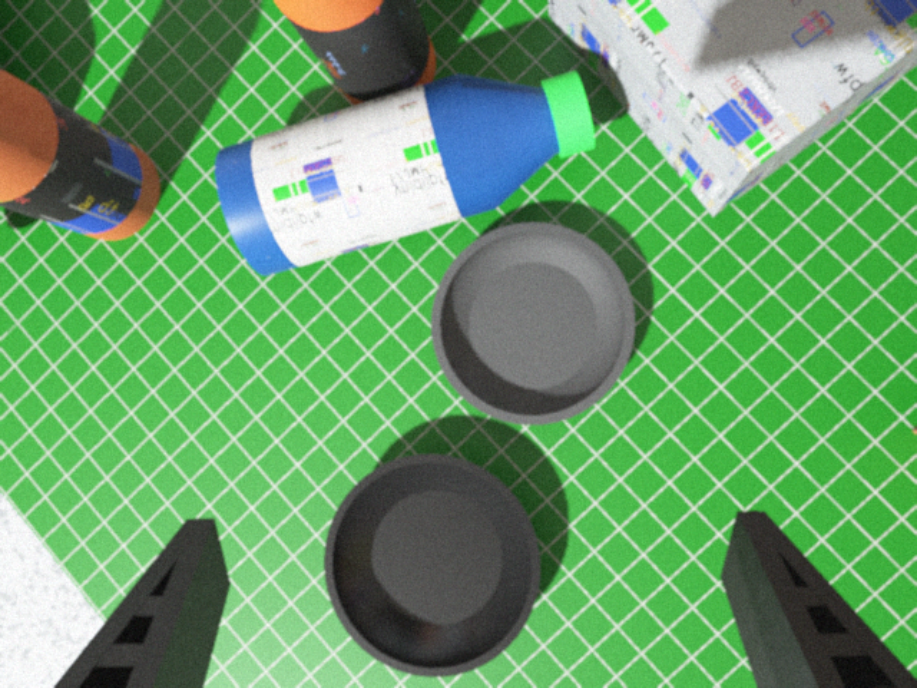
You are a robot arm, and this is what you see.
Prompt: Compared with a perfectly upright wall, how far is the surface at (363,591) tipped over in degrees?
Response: 44°

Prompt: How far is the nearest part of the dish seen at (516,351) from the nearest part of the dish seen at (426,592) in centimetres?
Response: 2 centimetres

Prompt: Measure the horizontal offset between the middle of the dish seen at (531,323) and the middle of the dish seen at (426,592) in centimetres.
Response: 10 centimetres

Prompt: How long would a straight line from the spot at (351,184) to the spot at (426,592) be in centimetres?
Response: 17 centimetres

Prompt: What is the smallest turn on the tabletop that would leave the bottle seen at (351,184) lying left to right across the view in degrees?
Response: 15°

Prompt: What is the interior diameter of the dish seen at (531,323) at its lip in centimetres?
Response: 7 centimetres

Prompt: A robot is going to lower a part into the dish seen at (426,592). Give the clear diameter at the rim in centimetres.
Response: 8 centimetres

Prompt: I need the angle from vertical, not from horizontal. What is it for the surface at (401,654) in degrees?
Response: 34°

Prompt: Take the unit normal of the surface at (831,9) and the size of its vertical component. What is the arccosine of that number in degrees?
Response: 0°

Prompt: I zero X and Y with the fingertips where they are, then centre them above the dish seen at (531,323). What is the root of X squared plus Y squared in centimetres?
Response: 5 centimetres

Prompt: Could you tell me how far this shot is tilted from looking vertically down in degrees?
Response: 9°

